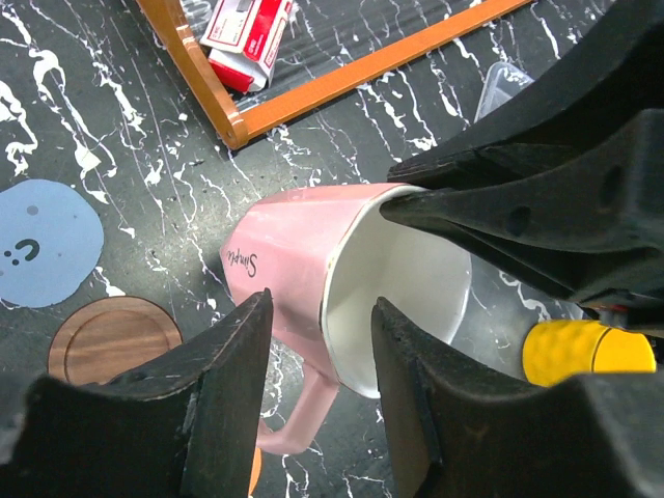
[request] Point (74, 191) and point (307, 21): which of them is farther from the lens? Answer in a sentence.
[reply] Point (307, 21), it's more distant.
[request] I want to know how far point (70, 126) is from the camera. Tell me briefly.
[reply] Approximately 30.0 cm.
[request] Give the range difference of point (289, 360) relative to point (648, 285). Tell me briefly.
[reply] Roughly 25.2 cm.
[request] What's the distance to point (189, 148) from the camera position? Tell me briefly.
[reply] About 33.0 cm from the camera.
[request] What's the range from the camera to point (46, 422)? Tell me briefly.
[reply] Depth: 3.4 cm.
